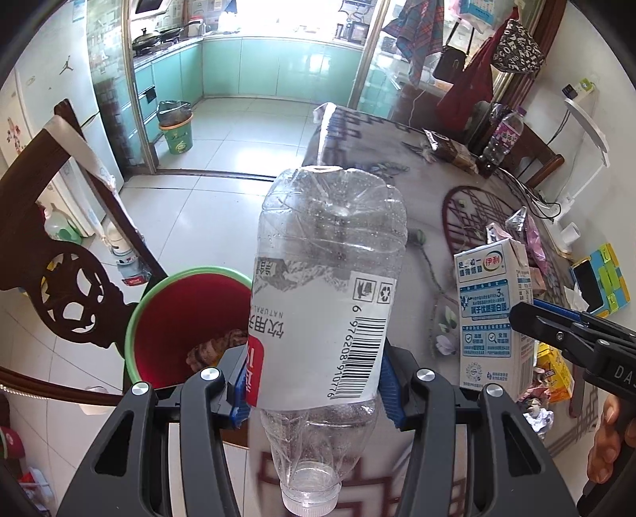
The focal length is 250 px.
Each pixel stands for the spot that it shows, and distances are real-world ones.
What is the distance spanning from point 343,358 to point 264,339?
26 mm

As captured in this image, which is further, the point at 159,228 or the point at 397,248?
the point at 159,228

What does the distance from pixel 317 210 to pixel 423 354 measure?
0.259m

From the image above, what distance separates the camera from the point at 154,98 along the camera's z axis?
1.199 m

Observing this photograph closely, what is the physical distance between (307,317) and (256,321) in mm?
17

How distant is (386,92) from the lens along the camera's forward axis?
0.910 metres

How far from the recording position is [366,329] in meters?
0.076

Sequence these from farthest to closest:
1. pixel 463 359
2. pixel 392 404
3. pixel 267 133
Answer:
pixel 267 133
pixel 463 359
pixel 392 404

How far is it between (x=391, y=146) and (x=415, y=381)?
0.549 metres

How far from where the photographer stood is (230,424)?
61 millimetres

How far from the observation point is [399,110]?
0.983 m

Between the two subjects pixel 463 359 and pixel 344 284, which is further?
pixel 463 359

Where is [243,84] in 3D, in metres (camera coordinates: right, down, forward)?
(-0.786, -1.907, 1.928)

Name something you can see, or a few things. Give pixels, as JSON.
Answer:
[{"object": "clear plastic bottle", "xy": [326, 286]}]

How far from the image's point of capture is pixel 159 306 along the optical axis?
336 millimetres

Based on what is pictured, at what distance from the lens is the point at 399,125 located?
0.582 metres

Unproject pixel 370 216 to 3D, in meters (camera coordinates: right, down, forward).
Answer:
(0.017, -0.017, 0.079)

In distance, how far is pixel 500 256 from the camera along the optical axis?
0.125 metres
